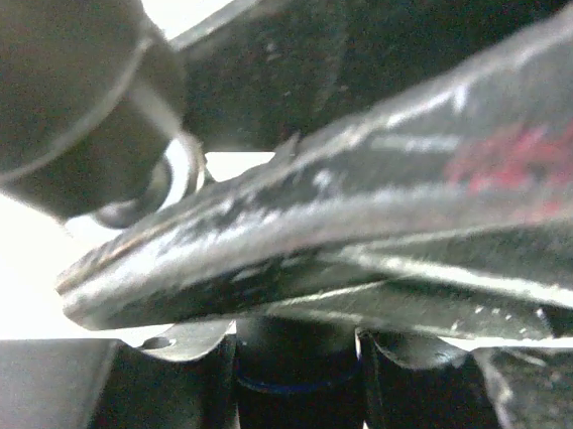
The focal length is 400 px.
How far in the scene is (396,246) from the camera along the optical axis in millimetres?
45

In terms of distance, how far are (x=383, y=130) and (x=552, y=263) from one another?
0.090 feet

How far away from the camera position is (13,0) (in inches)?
1.48

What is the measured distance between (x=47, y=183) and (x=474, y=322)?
0.213 feet

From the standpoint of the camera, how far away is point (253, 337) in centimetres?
6.7

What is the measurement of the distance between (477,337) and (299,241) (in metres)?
0.04

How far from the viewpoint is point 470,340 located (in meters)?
0.07

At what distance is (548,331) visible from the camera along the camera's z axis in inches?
2.59

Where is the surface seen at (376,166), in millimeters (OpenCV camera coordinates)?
(10, -5, 43)

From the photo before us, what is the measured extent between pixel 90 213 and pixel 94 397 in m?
0.02

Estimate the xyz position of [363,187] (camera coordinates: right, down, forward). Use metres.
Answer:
(0.009, -0.003, 0.043)

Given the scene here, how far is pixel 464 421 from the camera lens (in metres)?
0.03

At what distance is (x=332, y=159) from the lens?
0.04m

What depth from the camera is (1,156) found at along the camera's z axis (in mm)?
40

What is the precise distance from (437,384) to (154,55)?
1.74 inches

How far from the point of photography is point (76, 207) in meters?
0.05

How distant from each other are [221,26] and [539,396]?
47 mm

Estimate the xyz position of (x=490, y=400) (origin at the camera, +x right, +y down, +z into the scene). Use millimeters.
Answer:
(16, 15, 30)
